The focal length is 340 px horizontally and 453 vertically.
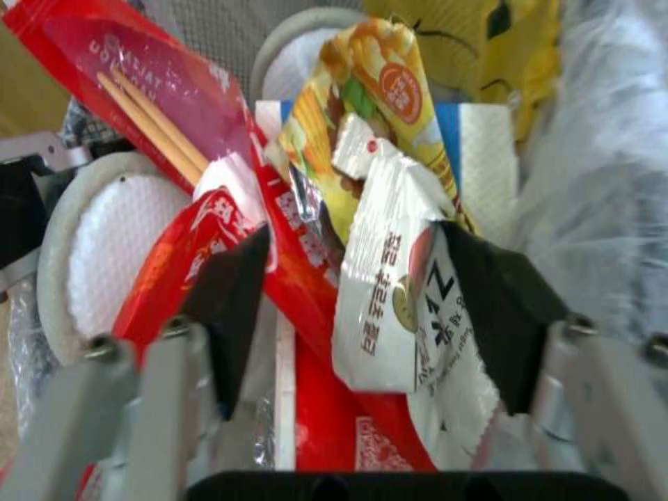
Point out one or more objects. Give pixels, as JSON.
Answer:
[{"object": "white packet", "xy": [396, 307]}]

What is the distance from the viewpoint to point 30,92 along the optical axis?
62.8 cm

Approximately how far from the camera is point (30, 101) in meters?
0.627
